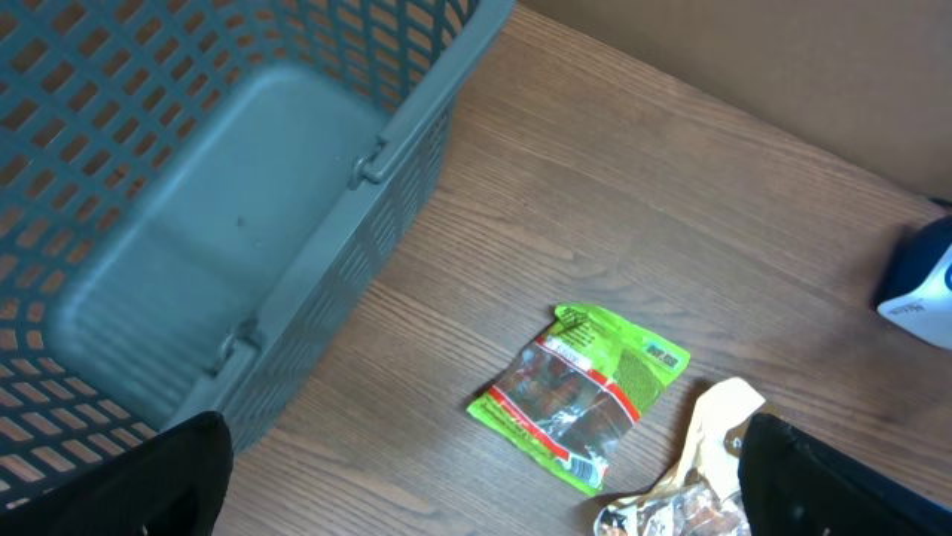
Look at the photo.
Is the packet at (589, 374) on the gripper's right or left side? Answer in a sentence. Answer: I'm going with right.
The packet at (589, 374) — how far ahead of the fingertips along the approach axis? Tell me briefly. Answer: Something like 28.6 cm.
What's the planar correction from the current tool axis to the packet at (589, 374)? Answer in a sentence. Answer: It's 10.1 cm right and 20.9 cm down.
